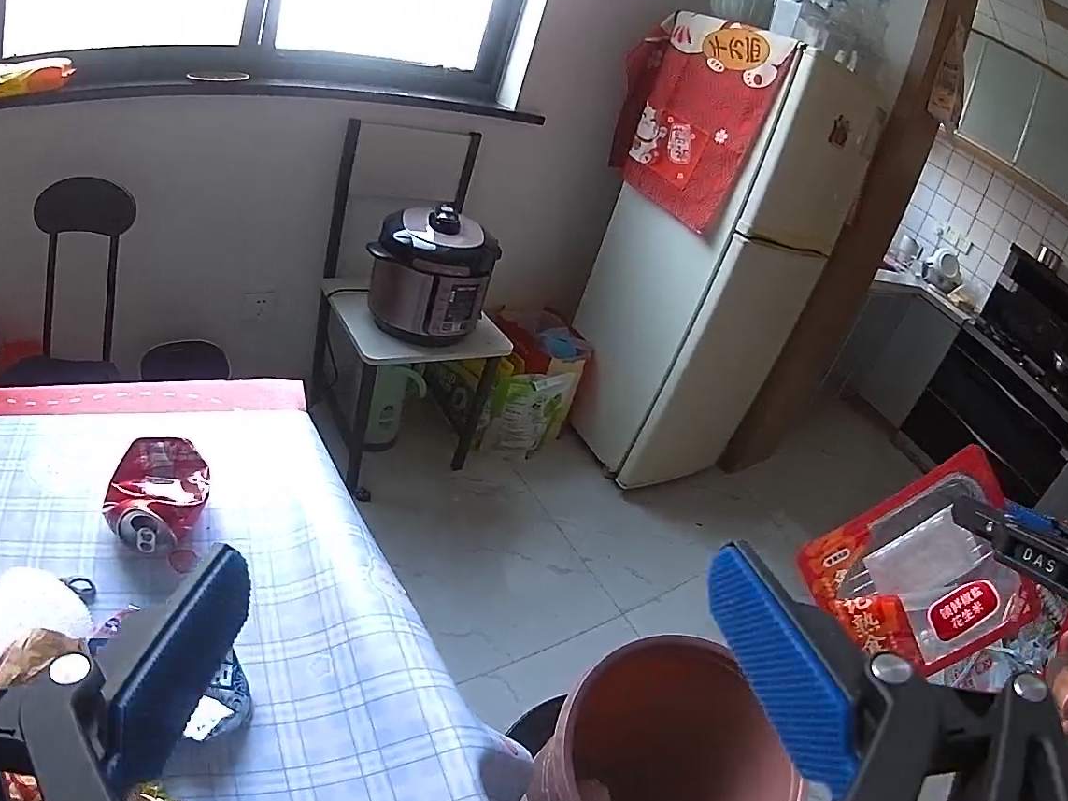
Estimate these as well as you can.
[request] What's the camera depth reading for the fridge seen at column 685, row 315?
[1] 2208 mm [2] 3445 mm [3] 1415 mm
[reply] 3
[request] From this vantage point, how far off is the crushed red can seen at column 161, row 480?
[1] 423 mm [2] 3574 mm [3] 1755 mm [4] 862 mm
[reply] 1
[request] Report the depth value at the pressure cooker seen at column 431, row 256.
[1] 587 mm [2] 1150 mm
[reply] 2
[request] Quick one: is the pressure cooker seen at column 431, row 256 under 100 mm wide?
[1] No [2] Yes
[reply] 1
